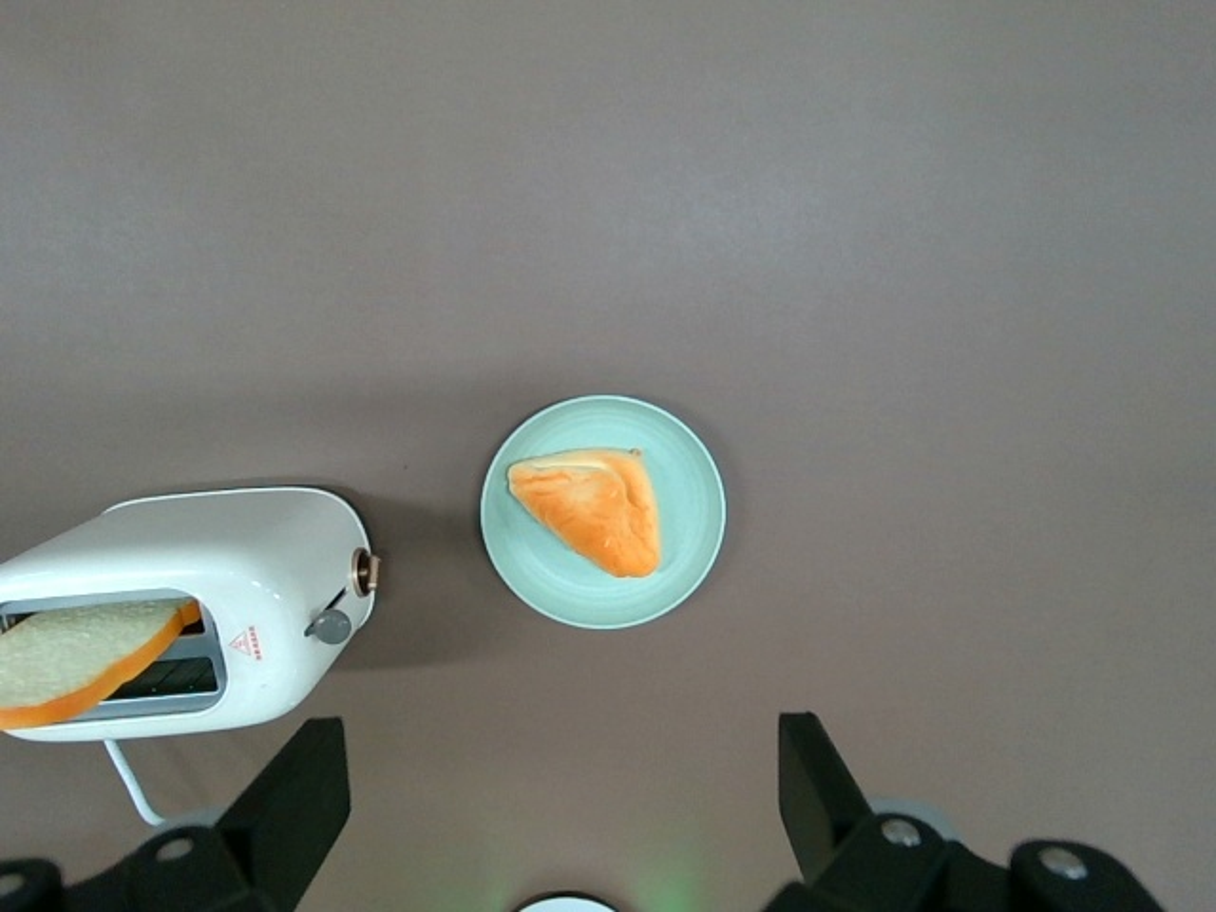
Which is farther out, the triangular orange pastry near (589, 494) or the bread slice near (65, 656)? The triangular orange pastry
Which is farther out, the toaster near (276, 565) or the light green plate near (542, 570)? The light green plate
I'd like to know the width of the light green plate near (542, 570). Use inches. ~8.1 inches
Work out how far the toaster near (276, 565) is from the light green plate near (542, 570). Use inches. ~8.9 inches
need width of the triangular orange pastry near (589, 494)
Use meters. ~0.102 meters
